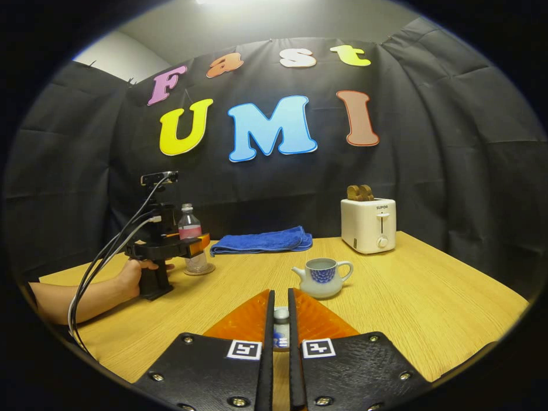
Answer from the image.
Prompt: How far is the surface at 214,280 from me, looking through this camera?
Response: Roughly 393 millimetres.

Prompt: what is distance between the surface at 298,146 and the surface at 214,280
Response: I get 596 millimetres.

Prompt: I'd like the distance from the camera to the surface at 346,139.
Response: About 665 millimetres.

Prompt: What's the z-distance of the surface at 298,146 from the camera?
Response: The surface at 298,146 sits about 686 millimetres away.

